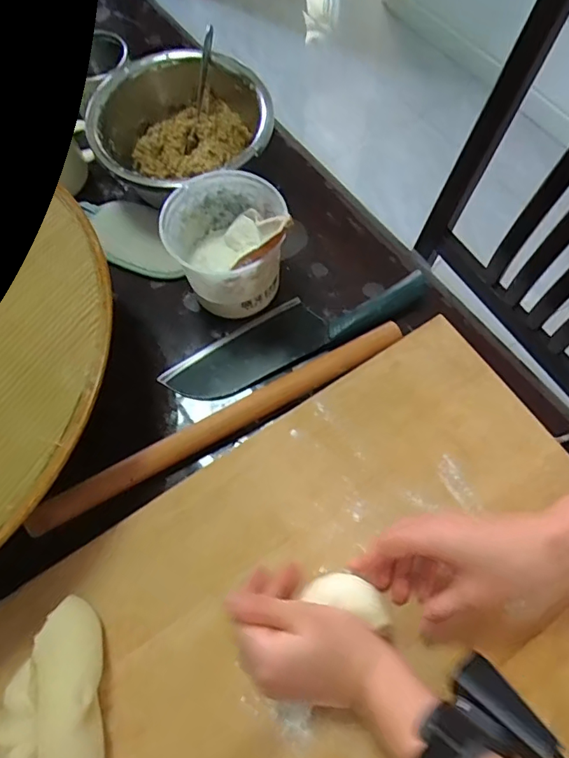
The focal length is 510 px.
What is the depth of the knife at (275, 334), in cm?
53.0
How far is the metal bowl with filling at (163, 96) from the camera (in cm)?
56.8
